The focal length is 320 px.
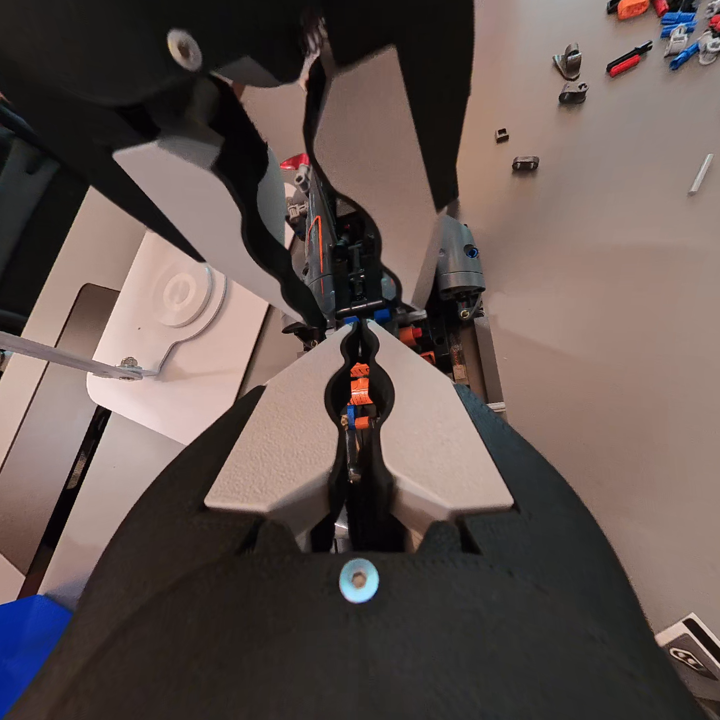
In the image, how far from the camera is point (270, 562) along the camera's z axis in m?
0.051

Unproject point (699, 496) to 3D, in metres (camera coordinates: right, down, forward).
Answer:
(0.158, 0.063, 0.149)

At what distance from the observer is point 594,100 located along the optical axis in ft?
0.669

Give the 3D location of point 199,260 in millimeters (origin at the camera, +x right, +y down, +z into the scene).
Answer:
(-57, -35, 113)

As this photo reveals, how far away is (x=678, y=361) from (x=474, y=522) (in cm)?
17.6

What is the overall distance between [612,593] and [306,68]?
1.269 feet

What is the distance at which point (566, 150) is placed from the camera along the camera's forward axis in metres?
0.203

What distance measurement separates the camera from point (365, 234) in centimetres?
16.7

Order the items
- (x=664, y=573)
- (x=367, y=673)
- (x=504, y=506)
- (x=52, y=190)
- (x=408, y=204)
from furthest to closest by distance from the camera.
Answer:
(x=52, y=190), (x=664, y=573), (x=408, y=204), (x=504, y=506), (x=367, y=673)

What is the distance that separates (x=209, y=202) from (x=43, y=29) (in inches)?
1.55

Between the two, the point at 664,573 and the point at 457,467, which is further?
the point at 664,573

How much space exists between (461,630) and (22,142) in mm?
1266

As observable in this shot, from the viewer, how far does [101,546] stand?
254 millimetres

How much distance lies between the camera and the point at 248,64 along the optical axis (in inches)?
3.11

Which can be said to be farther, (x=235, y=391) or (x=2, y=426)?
(x=2, y=426)

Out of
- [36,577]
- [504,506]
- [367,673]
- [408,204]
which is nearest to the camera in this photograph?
[367,673]

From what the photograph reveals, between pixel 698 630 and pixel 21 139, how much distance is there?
1.346 meters

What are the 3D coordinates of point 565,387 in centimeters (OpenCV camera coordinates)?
(11.3, 1.5, 17.6)

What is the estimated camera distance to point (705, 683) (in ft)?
0.447

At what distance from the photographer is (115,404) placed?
277 mm

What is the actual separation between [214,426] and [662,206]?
0.251 m

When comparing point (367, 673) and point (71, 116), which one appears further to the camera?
point (71, 116)

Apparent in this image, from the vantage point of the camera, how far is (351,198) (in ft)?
0.291
